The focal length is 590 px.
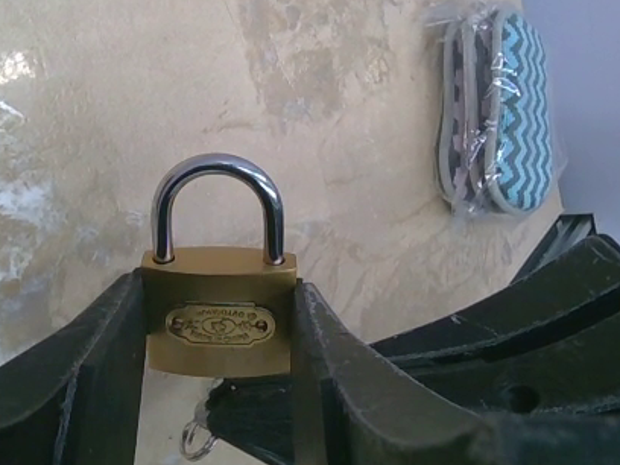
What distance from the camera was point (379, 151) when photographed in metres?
0.395

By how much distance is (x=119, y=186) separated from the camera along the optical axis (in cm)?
24.5

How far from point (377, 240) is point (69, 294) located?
21.6cm

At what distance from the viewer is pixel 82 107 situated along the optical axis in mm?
232

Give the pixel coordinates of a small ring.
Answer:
(196, 439)

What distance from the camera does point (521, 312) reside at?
0.573ft

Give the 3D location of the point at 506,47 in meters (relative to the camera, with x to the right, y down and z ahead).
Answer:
(0.136, -0.129, 0.419)

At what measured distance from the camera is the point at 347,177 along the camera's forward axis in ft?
1.208

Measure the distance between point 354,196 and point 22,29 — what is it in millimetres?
219

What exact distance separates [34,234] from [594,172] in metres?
0.624

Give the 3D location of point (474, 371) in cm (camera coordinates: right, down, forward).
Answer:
(4.3, 3.7, 16.4)

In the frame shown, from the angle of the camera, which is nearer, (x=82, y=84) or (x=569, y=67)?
(x=82, y=84)

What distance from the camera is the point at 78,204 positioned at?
23.1cm

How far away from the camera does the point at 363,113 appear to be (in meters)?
0.382

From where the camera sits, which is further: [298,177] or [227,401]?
[298,177]

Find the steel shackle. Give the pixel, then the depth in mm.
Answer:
[218, 208], 288 mm

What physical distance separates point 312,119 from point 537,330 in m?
0.205

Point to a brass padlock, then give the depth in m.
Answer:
(219, 338), 0.145 m

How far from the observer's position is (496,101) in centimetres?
42.0

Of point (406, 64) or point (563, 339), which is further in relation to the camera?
point (406, 64)
